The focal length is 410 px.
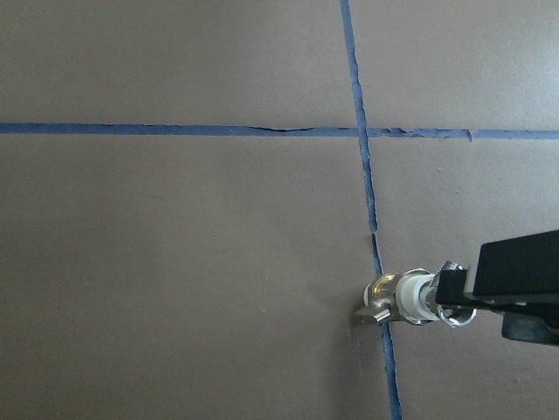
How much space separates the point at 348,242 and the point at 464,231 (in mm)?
127

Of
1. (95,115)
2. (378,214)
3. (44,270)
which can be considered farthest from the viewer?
(378,214)

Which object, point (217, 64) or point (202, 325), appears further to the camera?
point (217, 64)

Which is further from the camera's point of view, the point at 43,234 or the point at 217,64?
the point at 217,64

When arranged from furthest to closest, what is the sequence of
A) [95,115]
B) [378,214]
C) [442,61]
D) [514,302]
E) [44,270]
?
[442,61]
[378,214]
[95,115]
[44,270]
[514,302]

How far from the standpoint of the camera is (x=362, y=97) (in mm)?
428

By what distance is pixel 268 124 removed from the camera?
0.40 m

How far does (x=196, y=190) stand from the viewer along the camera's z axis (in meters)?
0.37

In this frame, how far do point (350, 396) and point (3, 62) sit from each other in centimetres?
42.7

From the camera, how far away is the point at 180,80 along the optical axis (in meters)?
0.39

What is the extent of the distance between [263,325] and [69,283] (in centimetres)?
16.4

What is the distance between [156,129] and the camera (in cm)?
37.6

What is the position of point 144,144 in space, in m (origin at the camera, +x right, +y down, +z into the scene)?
(-0.123, -0.061, 0.370)

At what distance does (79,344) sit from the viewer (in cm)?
32.3

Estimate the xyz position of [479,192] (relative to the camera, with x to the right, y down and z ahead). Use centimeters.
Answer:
(21.1, -2.1, 43.1)

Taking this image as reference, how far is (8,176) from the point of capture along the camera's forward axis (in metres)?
0.34

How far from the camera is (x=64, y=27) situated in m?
0.38

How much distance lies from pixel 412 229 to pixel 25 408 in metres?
0.36

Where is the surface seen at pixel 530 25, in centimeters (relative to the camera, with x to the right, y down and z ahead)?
(31.1, -23.1, 50.1)

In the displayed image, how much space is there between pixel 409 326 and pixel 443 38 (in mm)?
326

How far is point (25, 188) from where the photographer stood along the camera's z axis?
0.34 m

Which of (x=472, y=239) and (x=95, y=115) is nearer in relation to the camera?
(x=95, y=115)
